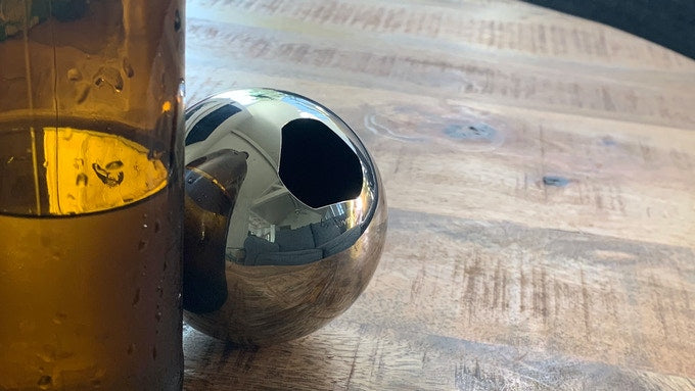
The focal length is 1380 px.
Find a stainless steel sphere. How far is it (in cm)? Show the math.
Location: (275, 215)
Edges: (273, 342), (277, 91)
Apparent size = √((277 − 273)² + (342 − 91)²) = 251 px
Actual size ≈ 6.3 cm
Depth = focal length × actual size / apparent size = 1380 × 6.3 / 251 = 34.6 cm
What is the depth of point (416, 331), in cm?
37.2
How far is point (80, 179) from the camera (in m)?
0.29
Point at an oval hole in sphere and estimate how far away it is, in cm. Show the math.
Location: (318, 164)
Edges: (286, 125), (346, 199)
Apparent size = √((346 − 286)² + (199 − 125)²) = 95 px
Actual size ≈ 2.5 cm
Depth = focal length × actual size / apparent size = 1380 × 2.5 / 95 = 36.3 cm
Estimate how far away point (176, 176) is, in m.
0.30
